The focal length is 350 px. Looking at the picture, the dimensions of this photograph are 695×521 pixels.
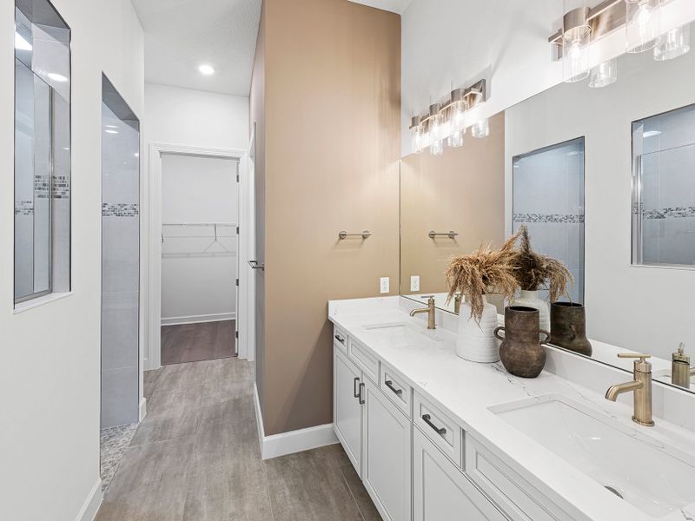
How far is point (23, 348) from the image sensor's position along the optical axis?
1124 mm

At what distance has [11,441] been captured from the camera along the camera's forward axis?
1.07m

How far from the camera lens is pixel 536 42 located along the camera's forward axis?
1.46m

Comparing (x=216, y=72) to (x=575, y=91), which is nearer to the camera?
(x=575, y=91)

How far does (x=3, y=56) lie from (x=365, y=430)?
1946mm

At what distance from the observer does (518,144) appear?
1.55 metres

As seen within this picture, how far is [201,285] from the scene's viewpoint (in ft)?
17.8

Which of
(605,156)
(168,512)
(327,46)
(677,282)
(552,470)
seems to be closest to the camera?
(552,470)

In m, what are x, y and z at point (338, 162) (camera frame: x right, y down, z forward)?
(-0.06, -0.63, 2.25)

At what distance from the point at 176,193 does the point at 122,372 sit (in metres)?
3.47

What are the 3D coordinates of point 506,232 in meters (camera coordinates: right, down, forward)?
(0.70, -0.13, 1.57)

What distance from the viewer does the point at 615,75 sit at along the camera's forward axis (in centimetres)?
114

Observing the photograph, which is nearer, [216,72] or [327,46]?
[327,46]

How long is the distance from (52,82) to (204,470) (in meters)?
2.05

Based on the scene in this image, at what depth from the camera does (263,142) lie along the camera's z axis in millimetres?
2174

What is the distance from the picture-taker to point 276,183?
2.10 meters

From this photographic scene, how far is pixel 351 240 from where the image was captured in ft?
7.53

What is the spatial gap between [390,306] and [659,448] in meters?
1.59

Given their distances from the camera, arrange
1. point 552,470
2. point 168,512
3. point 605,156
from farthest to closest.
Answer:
point 168,512, point 605,156, point 552,470

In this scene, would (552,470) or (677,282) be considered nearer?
(552,470)

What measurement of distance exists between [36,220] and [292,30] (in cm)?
172

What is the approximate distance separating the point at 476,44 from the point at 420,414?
178 centimetres

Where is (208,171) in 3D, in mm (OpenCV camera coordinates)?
(-2145, -1373, 5356)
